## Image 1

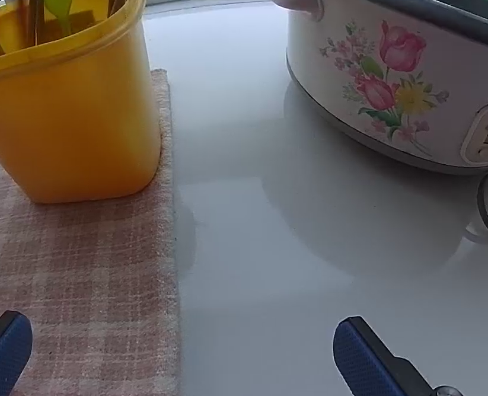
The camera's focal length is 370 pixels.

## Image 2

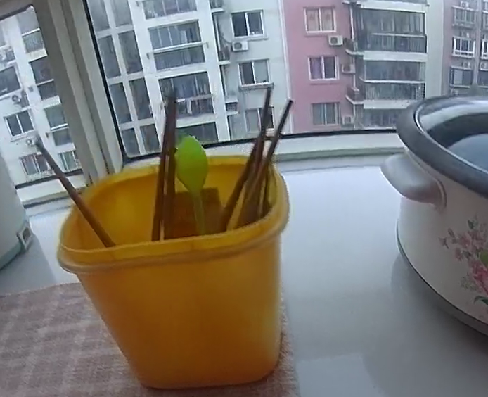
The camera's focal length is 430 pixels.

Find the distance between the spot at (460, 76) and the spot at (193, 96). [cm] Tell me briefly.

approx 42.0 centimetres

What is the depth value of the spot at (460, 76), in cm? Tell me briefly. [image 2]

Estimated at 62.8 centimetres.

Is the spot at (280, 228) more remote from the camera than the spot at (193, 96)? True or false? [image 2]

False.

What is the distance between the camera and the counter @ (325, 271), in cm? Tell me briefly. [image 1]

Roughly 23.6 centimetres.

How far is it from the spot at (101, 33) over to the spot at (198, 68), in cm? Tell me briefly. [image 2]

roughly 14.8 centimetres

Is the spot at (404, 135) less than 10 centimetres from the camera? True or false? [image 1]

False.

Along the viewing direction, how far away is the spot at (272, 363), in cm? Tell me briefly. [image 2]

Maybe 30.4 centimetres.

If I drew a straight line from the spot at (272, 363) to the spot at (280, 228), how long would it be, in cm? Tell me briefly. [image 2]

Close to 12.1 centimetres.

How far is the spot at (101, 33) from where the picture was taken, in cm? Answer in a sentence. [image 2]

I'd say 56.9 centimetres.

